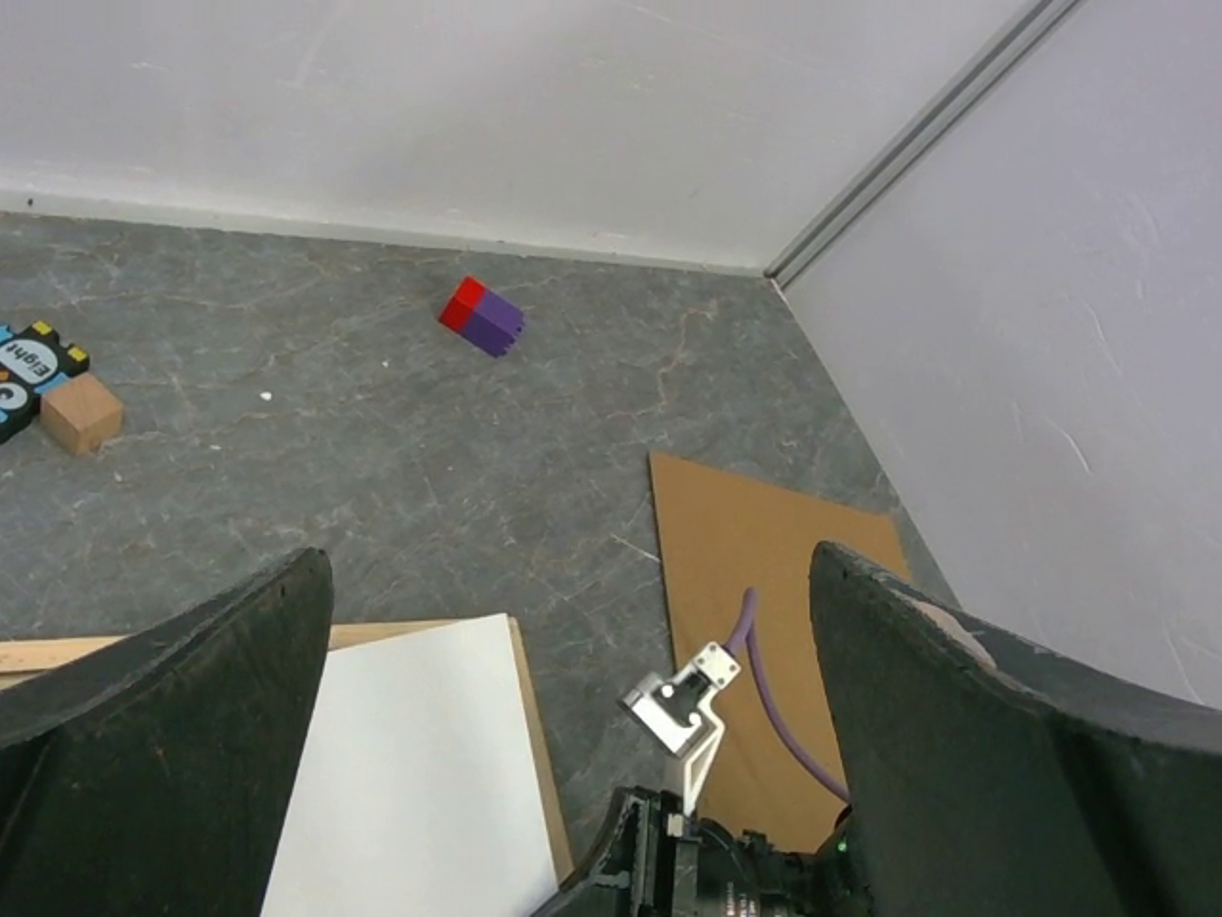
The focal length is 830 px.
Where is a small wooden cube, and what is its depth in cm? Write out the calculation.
Location: (79, 402)
Endpoints: (55, 439), (105, 389)
Span in pixels = √((105 − 55)² + (439 − 389)²) = 71 px
Physical span ≈ 3.9 cm
Depth = focal length × physical span ÷ span in pixels = 830 × 3.9 ÷ 71 = 45.6 cm
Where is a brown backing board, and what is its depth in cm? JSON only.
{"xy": [741, 530], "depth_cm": 72.8}
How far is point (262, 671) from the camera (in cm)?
11.4
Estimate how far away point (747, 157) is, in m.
0.82
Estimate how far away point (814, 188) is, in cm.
90.7
